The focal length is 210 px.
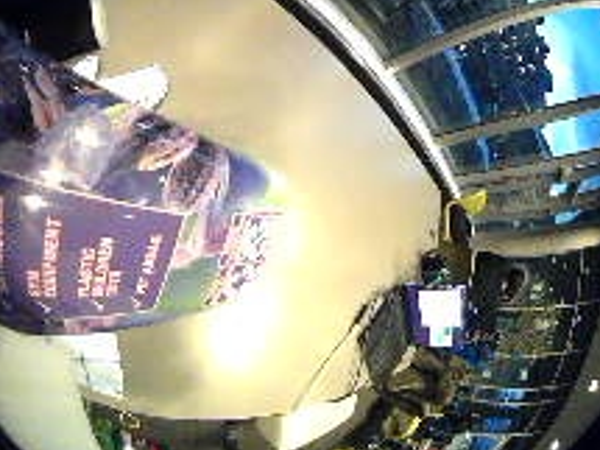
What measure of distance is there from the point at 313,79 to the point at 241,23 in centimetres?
22.5

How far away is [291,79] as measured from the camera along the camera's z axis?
403 millimetres

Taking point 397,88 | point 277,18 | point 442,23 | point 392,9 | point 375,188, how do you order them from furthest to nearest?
point 397,88 > point 392,9 > point 442,23 > point 375,188 > point 277,18

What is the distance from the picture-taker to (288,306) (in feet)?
1.374

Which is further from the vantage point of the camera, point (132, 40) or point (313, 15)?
point (313, 15)

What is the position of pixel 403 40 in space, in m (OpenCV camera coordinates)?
(0.994, -1.637, 1.332)

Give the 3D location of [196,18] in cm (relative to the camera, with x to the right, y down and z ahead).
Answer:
(-20.4, -38.9, 25.0)

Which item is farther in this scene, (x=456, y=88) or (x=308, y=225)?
(x=456, y=88)

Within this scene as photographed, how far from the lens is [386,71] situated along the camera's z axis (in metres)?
1.525

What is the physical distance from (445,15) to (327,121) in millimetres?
1692

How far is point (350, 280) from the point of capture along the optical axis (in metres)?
0.541

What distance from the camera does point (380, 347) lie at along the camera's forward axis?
0.632 meters

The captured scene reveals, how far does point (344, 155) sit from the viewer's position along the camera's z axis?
0.521 metres

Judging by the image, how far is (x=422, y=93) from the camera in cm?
187.2

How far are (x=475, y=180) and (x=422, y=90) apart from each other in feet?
6.251

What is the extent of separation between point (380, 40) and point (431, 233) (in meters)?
1.782

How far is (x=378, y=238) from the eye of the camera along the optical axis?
0.625 meters

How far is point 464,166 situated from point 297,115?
11.687 ft

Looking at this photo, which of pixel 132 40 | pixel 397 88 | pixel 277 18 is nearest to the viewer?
pixel 132 40

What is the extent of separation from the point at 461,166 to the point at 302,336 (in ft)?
11.952

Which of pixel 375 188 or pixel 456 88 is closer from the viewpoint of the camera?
pixel 375 188

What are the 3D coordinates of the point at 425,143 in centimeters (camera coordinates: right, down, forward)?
(142.9, -85.1, 202.8)

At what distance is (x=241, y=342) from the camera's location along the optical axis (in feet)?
1.158
